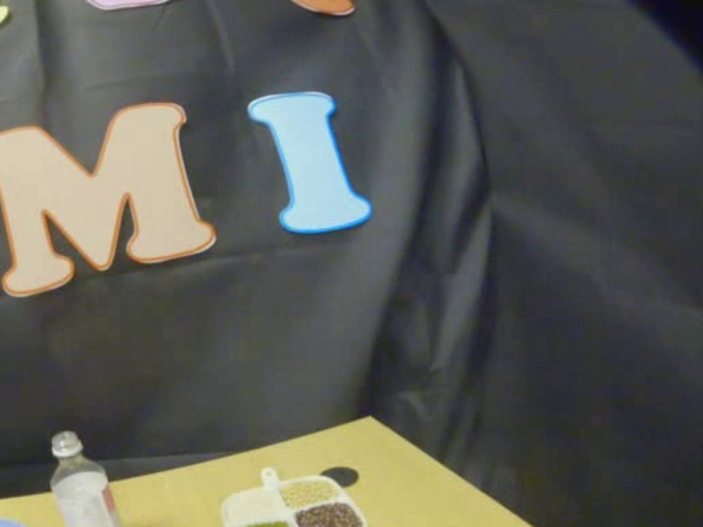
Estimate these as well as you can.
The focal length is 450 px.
The range from the camera to the point at (376, 232) is 0.89 m.
The point at (44, 48) appears at a camera distance of 0.62 m.
Measured from the camera, the point at (319, 185) is 0.84 m away.
